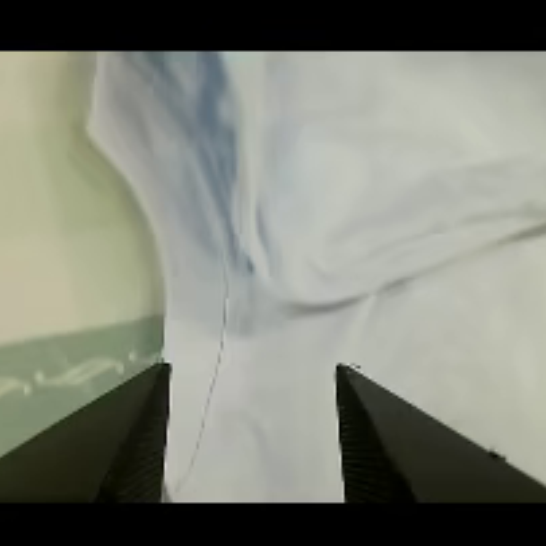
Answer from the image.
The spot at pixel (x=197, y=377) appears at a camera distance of 26.3 cm.
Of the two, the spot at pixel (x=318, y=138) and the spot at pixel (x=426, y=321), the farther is the spot at pixel (x=426, y=321).
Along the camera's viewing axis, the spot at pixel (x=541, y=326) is 32.2 cm out.
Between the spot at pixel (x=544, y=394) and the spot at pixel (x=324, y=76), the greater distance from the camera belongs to the spot at pixel (x=544, y=394).
